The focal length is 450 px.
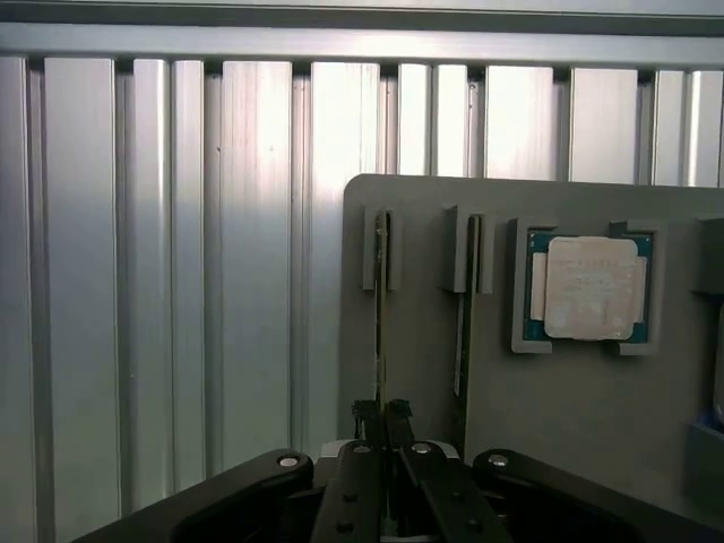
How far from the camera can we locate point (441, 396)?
200 mm

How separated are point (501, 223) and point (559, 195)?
3.0cm

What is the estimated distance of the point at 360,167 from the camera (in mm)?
203

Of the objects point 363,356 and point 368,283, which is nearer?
point 368,283

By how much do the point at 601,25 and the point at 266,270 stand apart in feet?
0.630

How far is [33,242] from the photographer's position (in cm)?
20.3

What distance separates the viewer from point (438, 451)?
10.8 cm

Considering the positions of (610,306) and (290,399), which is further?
(290,399)

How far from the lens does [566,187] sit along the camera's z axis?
0.651 ft

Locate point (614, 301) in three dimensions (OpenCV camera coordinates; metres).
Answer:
(0.108, 0.010, 0.187)

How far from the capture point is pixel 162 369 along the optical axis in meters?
0.206

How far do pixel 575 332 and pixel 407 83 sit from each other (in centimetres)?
13.2

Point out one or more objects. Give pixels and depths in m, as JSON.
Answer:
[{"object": "processor", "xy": [591, 286], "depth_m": 0.186}, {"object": "table", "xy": [169, 282], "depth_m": 0.205}, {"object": "ram", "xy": [382, 294], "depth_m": 0.179}, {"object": "grey holder", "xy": [419, 341], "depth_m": 0.200}]

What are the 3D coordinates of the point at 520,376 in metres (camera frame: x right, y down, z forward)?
(0.072, 0.045, 0.200)

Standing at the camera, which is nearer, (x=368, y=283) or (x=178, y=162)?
(x=368, y=283)

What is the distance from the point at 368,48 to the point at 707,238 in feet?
0.571

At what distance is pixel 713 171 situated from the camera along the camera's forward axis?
20.6cm

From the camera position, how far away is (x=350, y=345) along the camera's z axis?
201 mm
